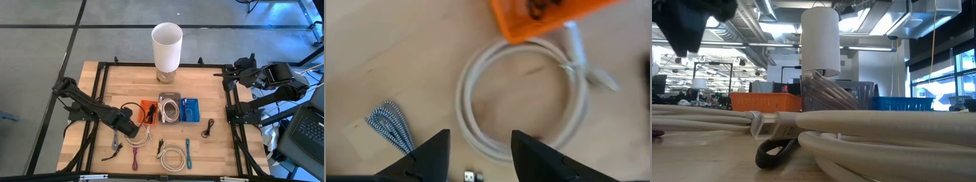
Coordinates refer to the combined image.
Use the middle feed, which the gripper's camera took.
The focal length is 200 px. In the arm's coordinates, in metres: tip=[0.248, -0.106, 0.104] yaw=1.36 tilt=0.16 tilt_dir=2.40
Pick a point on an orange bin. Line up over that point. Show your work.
Orange bin: at (551, 11)
Going straight down, the gripper lands at: (463, 100)
Offset right in the picture ≈ 0.086 m
Offset up in the picture ≈ 0.091 m
Picture right, in the arm's axes = (cos(yaw), sin(yaw)) = (cos(1.36), sin(1.36)) = (0.209, 0.978)
Picture up, in the arm's axes = (-sin(yaw), cos(yaw)) = (-0.978, 0.209)
Move = offset right * picture right + offset up * picture up = 0.086 * (0.209, 0.978) + 0.091 * (-0.978, 0.209) = (-0.071, 0.103) m
Goal = tip + move = (0.248, -0.106) + (-0.071, 0.103) = (0.177, -0.003) m
Distance to move = sqrt((-0.071)^2 + 0.103^2) = 0.125 m
Lined up before moving (within 0.02 m)? 0.125 >= 0.02, so no
